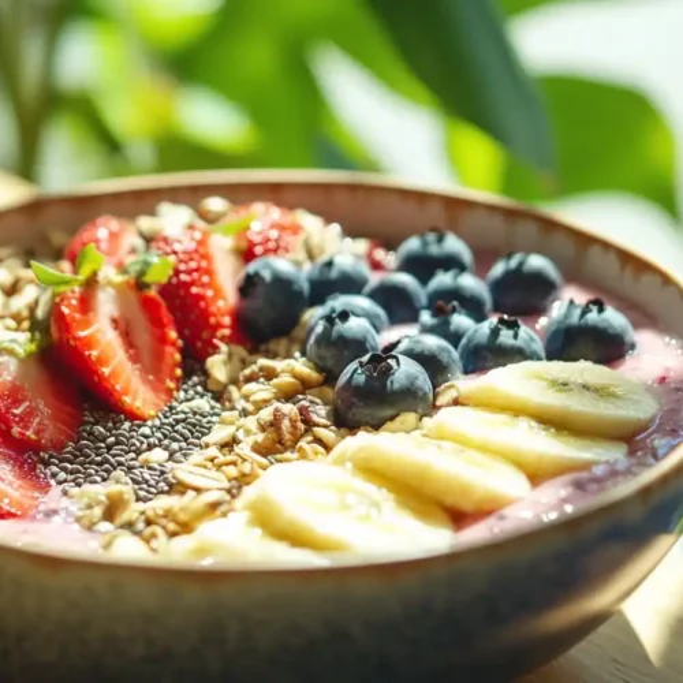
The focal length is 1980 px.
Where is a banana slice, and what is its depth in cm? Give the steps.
Position in the image: (343, 512)
Edges: (242, 493), (452, 534)
Size in pixels = sqrt((452 - 242)^2 + (534 - 493)^2) = 214 px
True size ≈ 3.3 cm
Distance from the camera = focal length * true size / size in pixels = 1980 * 3.3 / 214 = 30.5 cm
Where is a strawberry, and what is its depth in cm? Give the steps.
Position in the image: (116, 333)
Edges: (78, 257), (159, 410)
Size in pixels = sqrt((159 - 78)^2 + (410 - 257)^2) = 173 px
True size ≈ 3.2 cm
Distance from the camera = focal length * true size / size in pixels = 1980 * 3.2 / 173 = 36.6 cm
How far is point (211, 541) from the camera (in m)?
0.301
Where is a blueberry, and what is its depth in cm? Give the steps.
Position in the image: (381, 391)
Edges: (335, 402), (428, 380)
Size in pixels = sqrt((428 - 335)^2 + (402 - 380)^2) = 96 px
True size ≈ 1.6 cm
Distance from the camera = focal length * true size / size in pixels = 1980 * 1.6 / 96 = 33.0 cm
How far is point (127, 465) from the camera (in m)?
0.339
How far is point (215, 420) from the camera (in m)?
0.356
